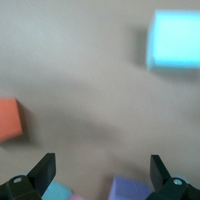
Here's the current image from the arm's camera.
Laterally, the light blue block at pixel 56,192 lies away from the gripper tips by 0.084 m left.
To face the purple block at pixel 130,188 head-on, the hand should translate 0.037 m right and 0.076 m down.
Ignoring sideways offset, the purple block at pixel 130,188 is ahead of the fingertips along the gripper's pointing direction by 0.072 m.
